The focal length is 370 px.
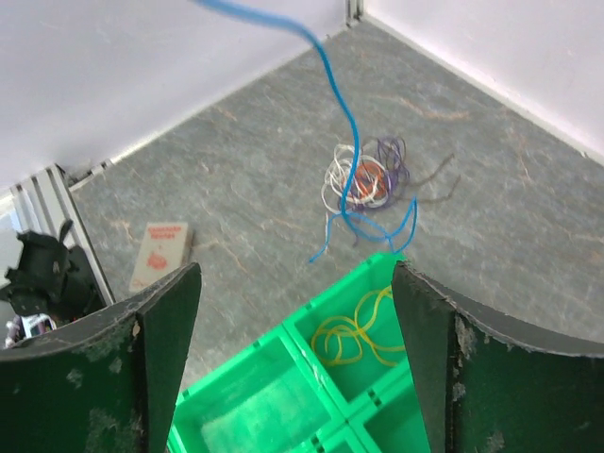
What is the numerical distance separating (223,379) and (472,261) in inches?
13.94

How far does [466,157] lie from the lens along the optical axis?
58.6 cm

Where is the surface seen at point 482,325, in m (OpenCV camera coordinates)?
(0.042, 0.023, 0.084)

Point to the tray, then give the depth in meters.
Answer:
[280,331], 0.407 meters

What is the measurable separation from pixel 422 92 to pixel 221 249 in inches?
17.93

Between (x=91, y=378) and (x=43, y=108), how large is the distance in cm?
72.8

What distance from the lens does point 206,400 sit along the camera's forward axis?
1.367 ft

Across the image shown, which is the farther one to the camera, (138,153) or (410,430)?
(138,153)

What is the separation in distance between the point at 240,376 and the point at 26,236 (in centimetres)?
29.9

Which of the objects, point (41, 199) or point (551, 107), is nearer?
point (551, 107)

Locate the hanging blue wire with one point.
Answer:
(355, 142)

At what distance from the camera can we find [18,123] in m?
0.624

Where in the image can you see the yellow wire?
(355,334)

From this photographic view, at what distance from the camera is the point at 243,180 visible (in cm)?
62.4

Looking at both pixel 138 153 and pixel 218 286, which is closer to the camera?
pixel 218 286

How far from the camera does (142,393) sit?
95 millimetres

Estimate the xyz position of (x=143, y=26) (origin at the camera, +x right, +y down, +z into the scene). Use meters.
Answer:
(-0.271, -0.346, 0.632)

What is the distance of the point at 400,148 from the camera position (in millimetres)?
612

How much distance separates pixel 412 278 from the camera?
0.127 m

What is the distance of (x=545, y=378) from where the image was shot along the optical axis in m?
0.059
